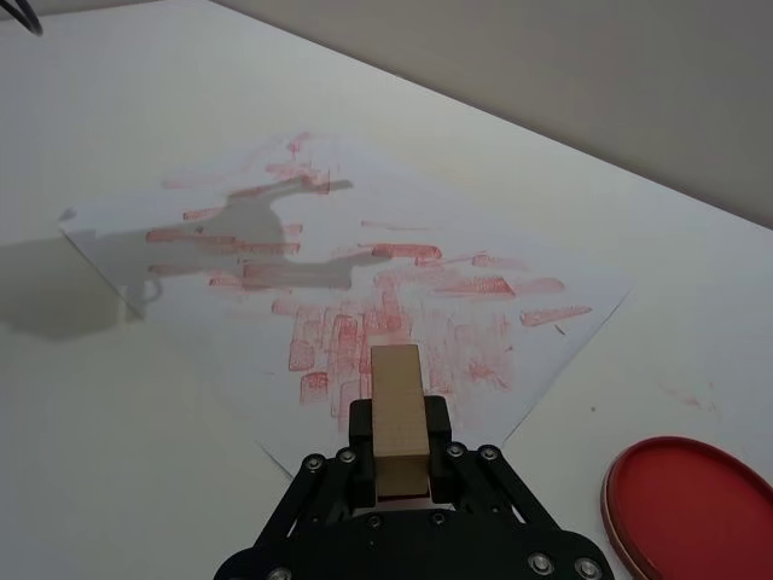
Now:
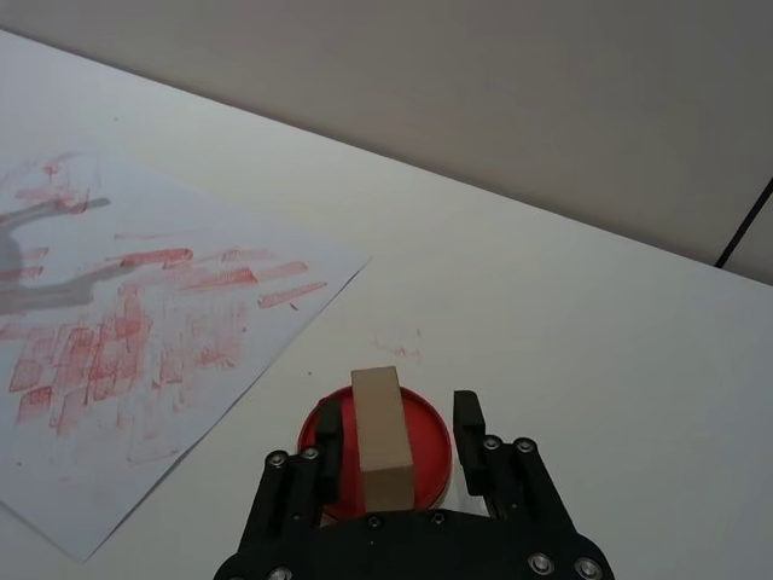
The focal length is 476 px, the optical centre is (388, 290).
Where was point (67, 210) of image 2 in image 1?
[313, 189]
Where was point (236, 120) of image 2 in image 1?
[459, 114]
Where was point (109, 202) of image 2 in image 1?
[351, 185]
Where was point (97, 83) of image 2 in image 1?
[322, 66]
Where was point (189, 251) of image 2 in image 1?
[436, 250]
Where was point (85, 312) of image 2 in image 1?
[345, 298]
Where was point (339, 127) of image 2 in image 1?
[571, 133]
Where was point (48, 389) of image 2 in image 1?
[324, 375]
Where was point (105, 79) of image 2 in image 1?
[328, 62]
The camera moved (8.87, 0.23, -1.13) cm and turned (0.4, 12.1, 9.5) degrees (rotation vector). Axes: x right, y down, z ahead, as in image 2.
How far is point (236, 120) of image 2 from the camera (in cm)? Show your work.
Match in image 1: (459, 114)
Lens distortion: small
Without the rotation = (459, 114) rotated by (-0.4, -12.1, -9.5) degrees = (329, 117)
Shift in x = 329 - 236 = 93 px
Pixels from centre = 329 - 388 = -59 px
Depth = (focal length * move right - pixels from centre * move ahead) / shift = (476 * 8.87 - (-59) * (-1.13)) / 93 = (4222.12 - 66.67) / 93 = 4155.45 / 93 = 44.7 cm
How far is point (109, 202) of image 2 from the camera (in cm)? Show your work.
Match in image 1: (351, 185)
Lens distortion: small
Without the rotation = (351, 185) rotated by (-0.4, -12.1, -9.5) degrees = (230, 200)
Shift in x = 230 - 109 = 121 px
Pixels from centre = 230 - 388 = -158 px
Depth = (focal length * move right - pixels from centre * move ahead) / shift = (476 * 8.87 - (-158) * (-1.13)) / 121 = (4222.12 - 178.54) / 121 = 4043.58 / 121 = 33.4 cm
